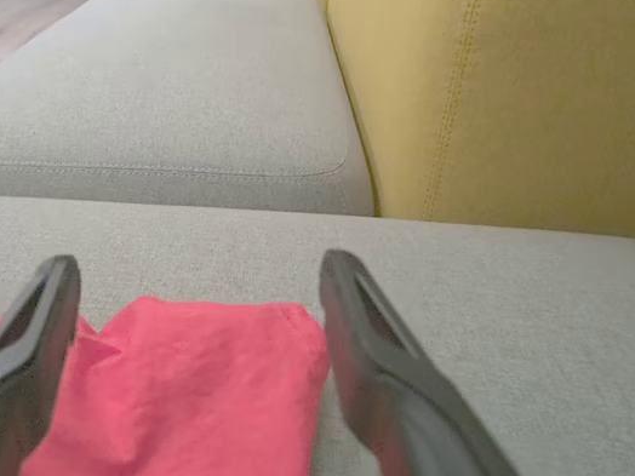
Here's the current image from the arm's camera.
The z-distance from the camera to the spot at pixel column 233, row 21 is 104.8cm.
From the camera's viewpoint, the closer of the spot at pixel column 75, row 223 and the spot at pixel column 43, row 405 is the spot at pixel column 43, row 405.
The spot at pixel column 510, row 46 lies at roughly 51.7cm from the camera.
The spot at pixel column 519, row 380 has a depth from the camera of 33.0cm.
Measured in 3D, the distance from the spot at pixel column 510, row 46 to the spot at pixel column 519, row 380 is 29.9cm.
